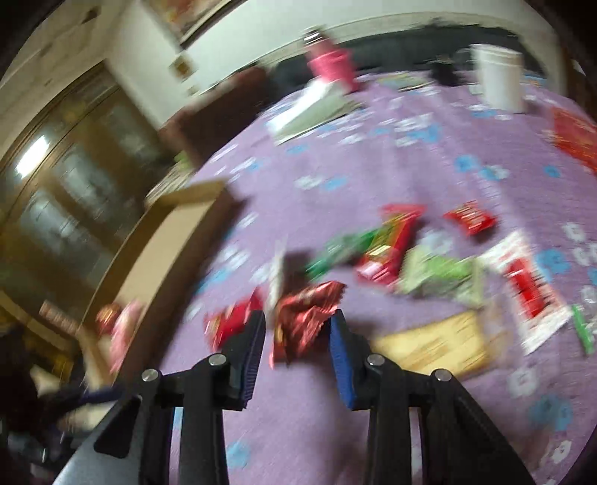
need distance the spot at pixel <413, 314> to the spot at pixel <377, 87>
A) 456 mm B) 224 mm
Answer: A) 456 mm
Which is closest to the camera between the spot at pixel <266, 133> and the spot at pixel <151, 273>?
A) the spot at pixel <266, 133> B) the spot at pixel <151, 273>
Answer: B) the spot at pixel <151, 273>
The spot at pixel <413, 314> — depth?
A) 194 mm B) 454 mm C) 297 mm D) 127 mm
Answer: D) 127 mm
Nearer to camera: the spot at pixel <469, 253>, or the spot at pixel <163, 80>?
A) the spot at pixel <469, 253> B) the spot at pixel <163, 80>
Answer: A) the spot at pixel <469, 253>
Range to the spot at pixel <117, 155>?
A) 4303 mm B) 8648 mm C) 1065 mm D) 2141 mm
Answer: D) 2141 mm
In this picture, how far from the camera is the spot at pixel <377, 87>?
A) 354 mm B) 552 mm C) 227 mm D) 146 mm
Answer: A) 354 mm
